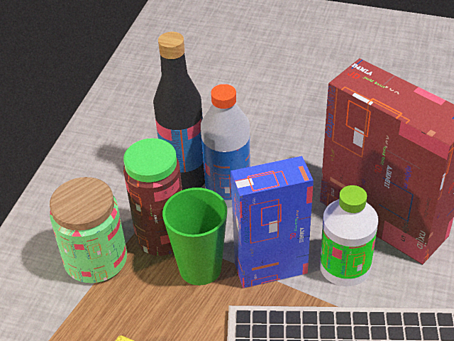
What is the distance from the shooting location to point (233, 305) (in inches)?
36.74

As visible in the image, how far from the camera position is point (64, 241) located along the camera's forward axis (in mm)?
925

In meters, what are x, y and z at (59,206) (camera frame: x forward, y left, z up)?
(0.914, 0.191, -0.041)

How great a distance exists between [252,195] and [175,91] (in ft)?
0.618

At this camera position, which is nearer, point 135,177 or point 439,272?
point 135,177

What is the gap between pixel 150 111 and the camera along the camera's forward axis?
1.194 metres

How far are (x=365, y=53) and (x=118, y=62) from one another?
0.392m

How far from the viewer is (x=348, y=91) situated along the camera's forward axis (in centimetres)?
90.0

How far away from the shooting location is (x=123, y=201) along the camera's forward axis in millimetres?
1071

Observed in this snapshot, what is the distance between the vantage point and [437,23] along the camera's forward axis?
1321 millimetres

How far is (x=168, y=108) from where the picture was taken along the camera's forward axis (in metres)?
0.976

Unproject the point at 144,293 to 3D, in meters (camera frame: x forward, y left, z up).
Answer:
(0.966, 0.099, -0.147)

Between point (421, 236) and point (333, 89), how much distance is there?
0.672 ft

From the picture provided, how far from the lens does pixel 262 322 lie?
911mm

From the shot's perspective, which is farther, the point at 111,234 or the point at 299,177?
the point at 111,234

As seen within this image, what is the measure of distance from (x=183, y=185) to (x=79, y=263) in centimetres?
19.0

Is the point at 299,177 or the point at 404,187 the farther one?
the point at 404,187
